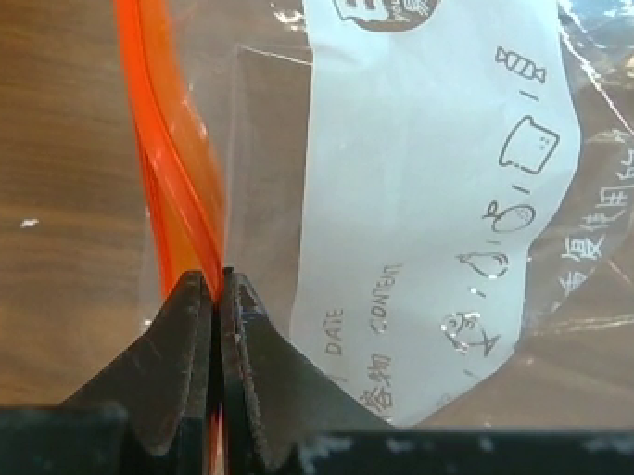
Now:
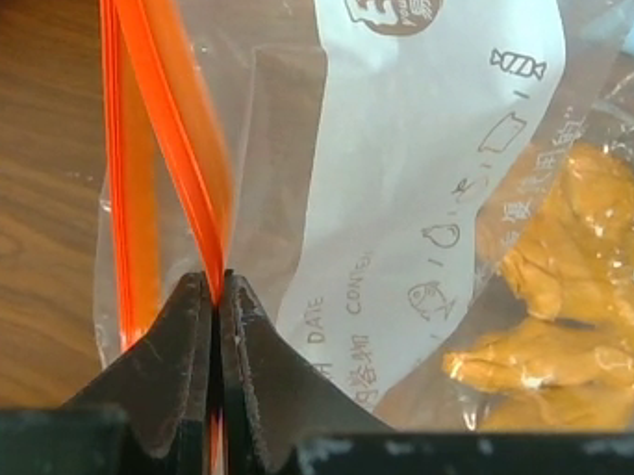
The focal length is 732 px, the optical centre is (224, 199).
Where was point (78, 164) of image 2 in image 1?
out of view
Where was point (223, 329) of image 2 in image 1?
on the gripper
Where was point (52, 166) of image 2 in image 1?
out of view
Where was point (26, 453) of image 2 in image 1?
on the gripper
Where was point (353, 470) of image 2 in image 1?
on the gripper
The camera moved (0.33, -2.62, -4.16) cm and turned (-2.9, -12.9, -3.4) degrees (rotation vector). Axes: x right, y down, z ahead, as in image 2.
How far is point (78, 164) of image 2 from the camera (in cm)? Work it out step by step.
Same point in image 1: out of view, so can't triangulate
Depth by eye ~ 42.1 cm
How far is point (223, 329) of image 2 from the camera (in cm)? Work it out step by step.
Same point in image 1: it moves with the camera, so can't triangulate
Depth by eye ~ 11.2 cm
